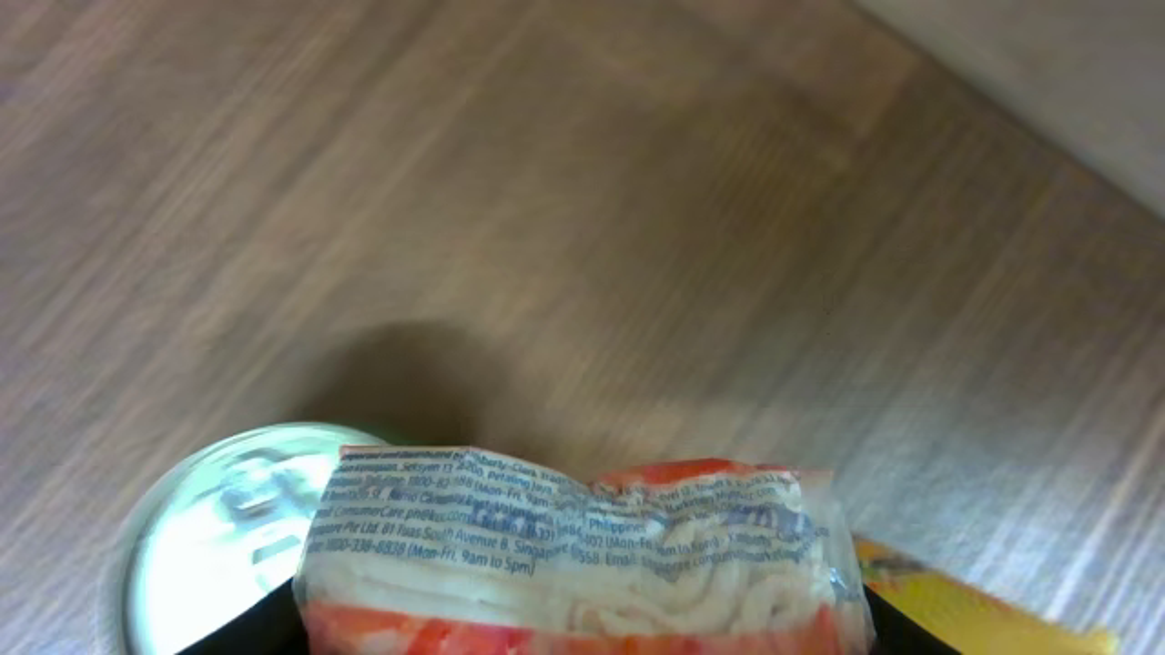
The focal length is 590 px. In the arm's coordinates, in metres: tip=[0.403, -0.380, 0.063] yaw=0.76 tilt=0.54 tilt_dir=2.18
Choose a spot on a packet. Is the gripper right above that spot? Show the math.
Packet: pixel (479, 555)
Spot straight below the gripper: (575, 542)
Offset right in the image ≈ -0.013 m
Offset up in the image ≈ 0.007 m, ignoring height (the point only appears below the landing spot because of the viewpoint)
Image right, in the arm's axes = (cos(yaw), sin(yaw)) = (cos(0.76), sin(0.76)) = (0.725, 0.689)
Image up, in the arm's axes = (-sin(yaw), cos(yaw)) = (-0.689, 0.725)
Move = offset right * image right + offset up * image up = -0.013 * (0.725, 0.689) + 0.007 * (-0.689, 0.725) = (-0.014, -0.004) m
Goal = tip + move = (0.403, -0.380) + (-0.014, -0.004) = (0.389, -0.384) m
Distance to move = sqrt((-0.014)^2 + (-0.004)^2) = 0.015 m
Lined up (within 0.02 m)? 0.015 < 0.02, so yes
